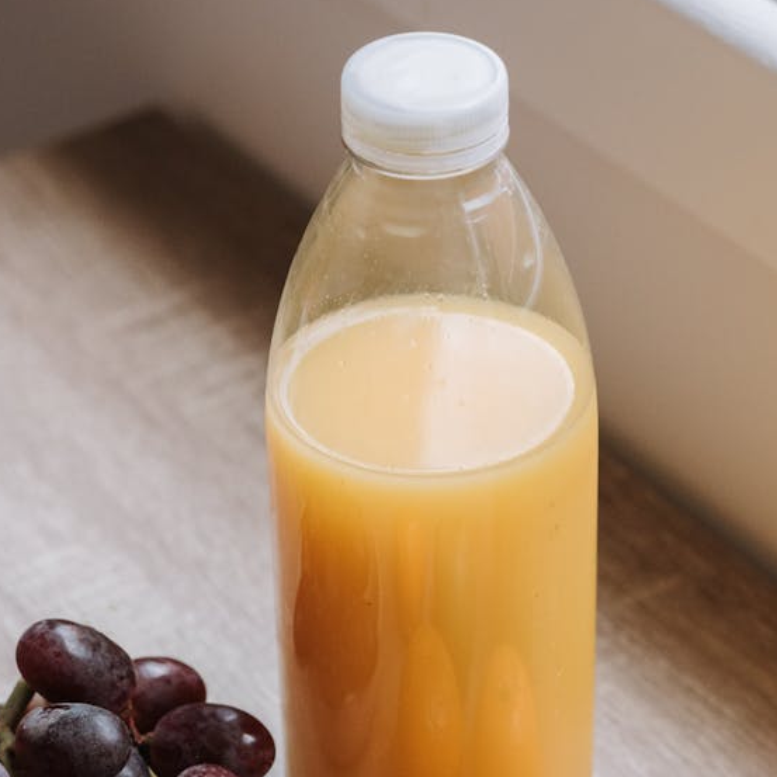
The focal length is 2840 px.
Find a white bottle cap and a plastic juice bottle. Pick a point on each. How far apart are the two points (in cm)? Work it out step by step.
White bottle cap: pixel (426, 103), depth ≈ 69.8 cm
Plastic juice bottle: pixel (432, 488), depth ≈ 73.7 cm
Difference in the image plane ≈ 9.2 cm
Depth difference = 73.7 - 69.8 = 3.9 cm
Straight-line distance = √(difference in the image plane² + depth difference²) = √(9.2² + 3.9²) = 10.0 cm
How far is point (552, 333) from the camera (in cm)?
76.0
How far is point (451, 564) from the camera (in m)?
0.751
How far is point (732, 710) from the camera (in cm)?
87.9
